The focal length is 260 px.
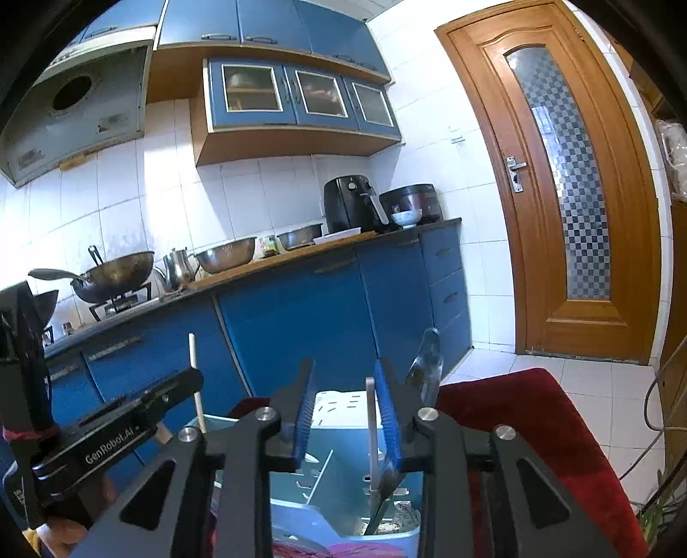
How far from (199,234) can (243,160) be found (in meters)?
0.429

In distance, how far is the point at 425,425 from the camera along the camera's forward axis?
0.242 feet

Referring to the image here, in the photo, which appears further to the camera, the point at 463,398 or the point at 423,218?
the point at 423,218

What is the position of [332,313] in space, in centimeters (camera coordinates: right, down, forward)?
(-3.6, 4.7, 80.9)

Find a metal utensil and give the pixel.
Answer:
(373, 433)

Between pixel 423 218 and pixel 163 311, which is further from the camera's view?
pixel 423 218

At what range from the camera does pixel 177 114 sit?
0.837 meters

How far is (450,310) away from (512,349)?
487 mm

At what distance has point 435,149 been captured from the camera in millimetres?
1250

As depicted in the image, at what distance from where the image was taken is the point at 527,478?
0.161 ft

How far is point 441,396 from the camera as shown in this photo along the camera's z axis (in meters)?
0.355

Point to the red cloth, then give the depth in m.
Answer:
(536,425), 0.229 m

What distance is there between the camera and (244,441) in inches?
2.52

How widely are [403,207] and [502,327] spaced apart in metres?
0.872

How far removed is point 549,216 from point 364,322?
101.5 cm

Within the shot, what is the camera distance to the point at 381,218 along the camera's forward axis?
3.533 feet

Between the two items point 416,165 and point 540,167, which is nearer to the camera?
point 540,167

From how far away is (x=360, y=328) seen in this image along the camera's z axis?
34.83 inches

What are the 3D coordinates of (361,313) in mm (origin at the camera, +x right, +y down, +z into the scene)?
(58, 52, 886)
